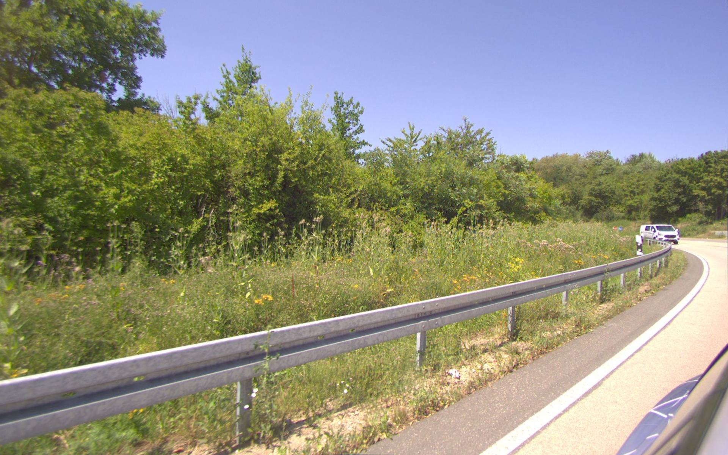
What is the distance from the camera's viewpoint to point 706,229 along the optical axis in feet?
186

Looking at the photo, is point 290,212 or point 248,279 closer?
point 248,279

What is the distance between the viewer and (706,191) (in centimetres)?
5938

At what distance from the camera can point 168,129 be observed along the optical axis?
1150 centimetres

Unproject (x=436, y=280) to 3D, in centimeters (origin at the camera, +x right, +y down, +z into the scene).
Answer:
(142, 100, 690)

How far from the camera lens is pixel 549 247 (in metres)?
11.4

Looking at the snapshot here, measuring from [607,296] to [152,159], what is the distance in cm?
1184

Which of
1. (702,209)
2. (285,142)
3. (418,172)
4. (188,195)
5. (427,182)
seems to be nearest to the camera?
(188,195)

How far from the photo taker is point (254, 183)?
11343 mm

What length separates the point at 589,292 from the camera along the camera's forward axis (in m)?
7.53

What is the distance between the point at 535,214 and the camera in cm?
2720

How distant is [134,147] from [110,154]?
692mm

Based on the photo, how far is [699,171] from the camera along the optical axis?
65.4 m

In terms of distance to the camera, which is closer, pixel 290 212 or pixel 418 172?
pixel 290 212

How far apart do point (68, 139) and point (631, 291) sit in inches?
517

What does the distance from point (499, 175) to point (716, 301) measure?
14.8 meters

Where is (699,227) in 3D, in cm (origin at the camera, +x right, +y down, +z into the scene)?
(5498, 67, 6073)

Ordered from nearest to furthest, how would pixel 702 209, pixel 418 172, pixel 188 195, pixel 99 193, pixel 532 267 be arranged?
pixel 99 193, pixel 532 267, pixel 188 195, pixel 418 172, pixel 702 209

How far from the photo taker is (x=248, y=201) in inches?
455

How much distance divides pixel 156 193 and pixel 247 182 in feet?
8.15

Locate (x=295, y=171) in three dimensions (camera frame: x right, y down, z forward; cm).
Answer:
(-218, -170, 1291)

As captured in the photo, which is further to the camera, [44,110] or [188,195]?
[188,195]

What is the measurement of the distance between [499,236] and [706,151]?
2989 inches
